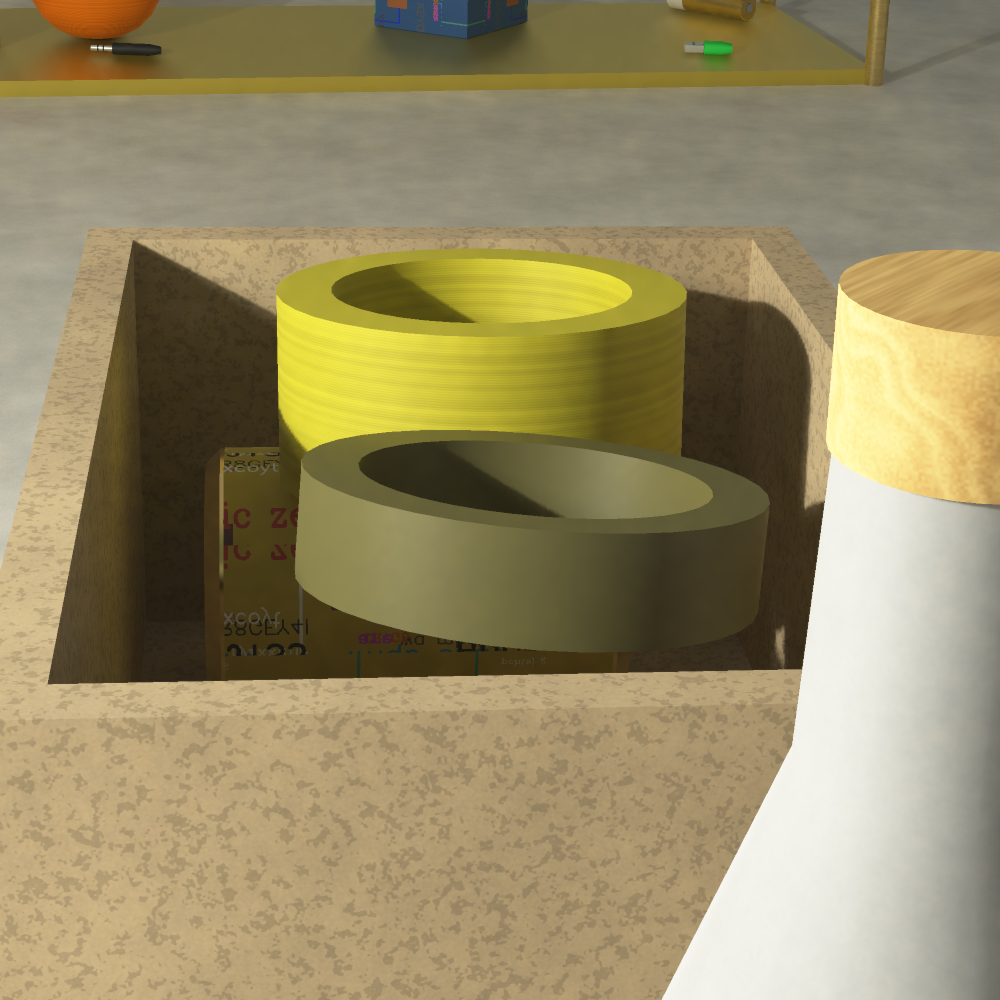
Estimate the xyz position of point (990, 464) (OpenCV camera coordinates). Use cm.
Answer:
(4.7, -0.3, 22.4)

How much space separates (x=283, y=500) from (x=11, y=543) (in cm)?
15.5

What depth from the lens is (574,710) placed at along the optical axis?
0.39 meters

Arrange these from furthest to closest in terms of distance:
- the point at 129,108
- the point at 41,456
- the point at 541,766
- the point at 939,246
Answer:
the point at 129,108 → the point at 939,246 → the point at 41,456 → the point at 541,766

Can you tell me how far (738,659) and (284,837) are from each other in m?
0.30

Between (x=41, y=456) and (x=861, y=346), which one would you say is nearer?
(x=861, y=346)

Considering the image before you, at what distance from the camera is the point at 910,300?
0.23 meters

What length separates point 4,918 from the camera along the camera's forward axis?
394mm

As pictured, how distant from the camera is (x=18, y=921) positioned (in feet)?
1.29

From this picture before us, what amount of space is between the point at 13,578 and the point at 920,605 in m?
0.24

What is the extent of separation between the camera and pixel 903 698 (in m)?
0.23

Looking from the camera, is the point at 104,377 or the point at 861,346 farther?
the point at 104,377

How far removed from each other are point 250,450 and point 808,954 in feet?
1.28

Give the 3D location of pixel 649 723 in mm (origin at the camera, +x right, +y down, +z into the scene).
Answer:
(25, 38, 391)

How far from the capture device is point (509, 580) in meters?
0.45

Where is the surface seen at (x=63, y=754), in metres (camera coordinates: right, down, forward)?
(-0.072, 0.042, 0.383)

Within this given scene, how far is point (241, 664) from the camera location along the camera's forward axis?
0.59 metres

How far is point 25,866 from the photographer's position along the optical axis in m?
0.39

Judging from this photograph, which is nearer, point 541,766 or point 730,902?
point 730,902

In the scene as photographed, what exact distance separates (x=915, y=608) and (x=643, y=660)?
443 mm

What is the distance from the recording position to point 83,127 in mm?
1286

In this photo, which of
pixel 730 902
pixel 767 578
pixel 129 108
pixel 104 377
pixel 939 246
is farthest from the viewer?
pixel 129 108

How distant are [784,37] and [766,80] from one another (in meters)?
0.11
